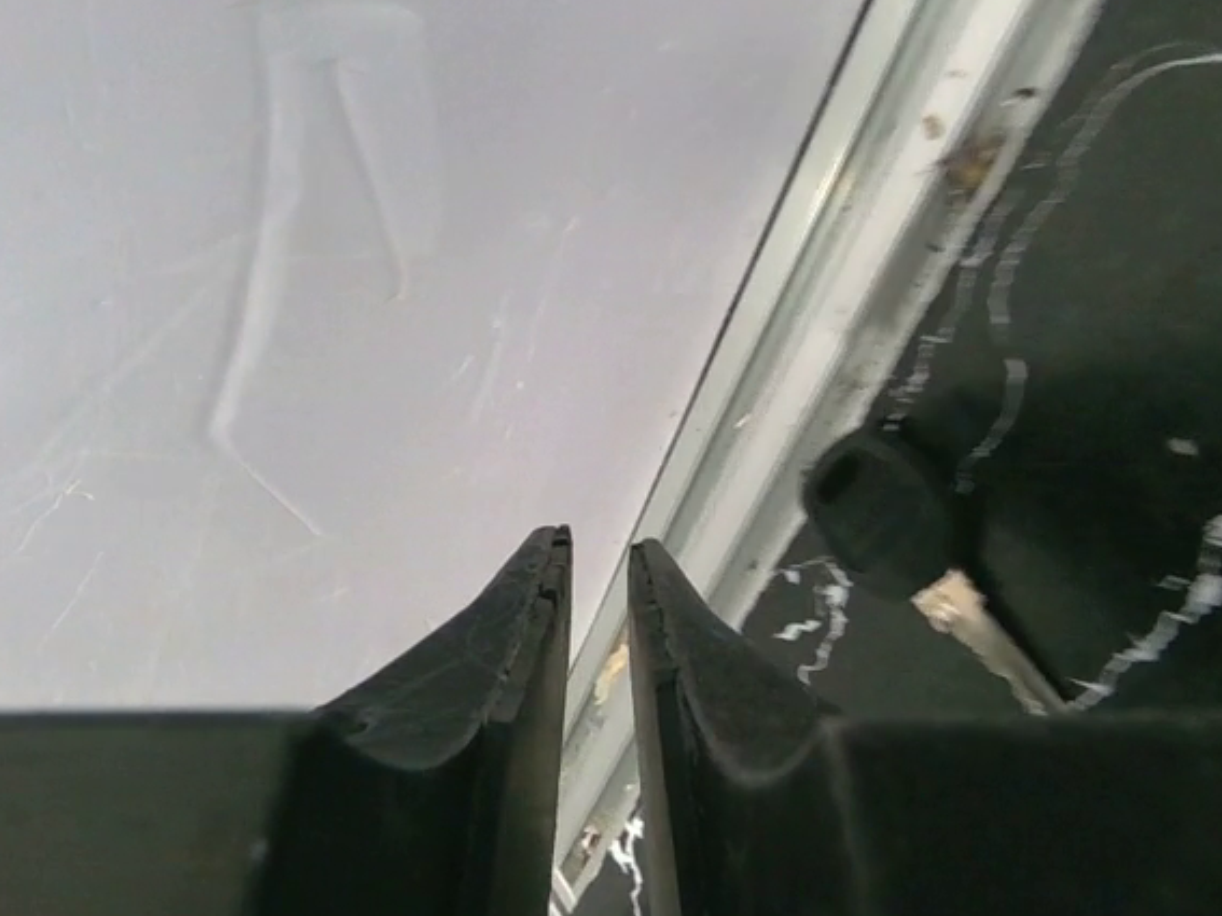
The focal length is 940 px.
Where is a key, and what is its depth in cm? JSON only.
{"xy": [884, 507], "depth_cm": 15.7}
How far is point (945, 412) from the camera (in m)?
0.15
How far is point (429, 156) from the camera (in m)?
0.15
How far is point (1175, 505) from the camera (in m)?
0.12
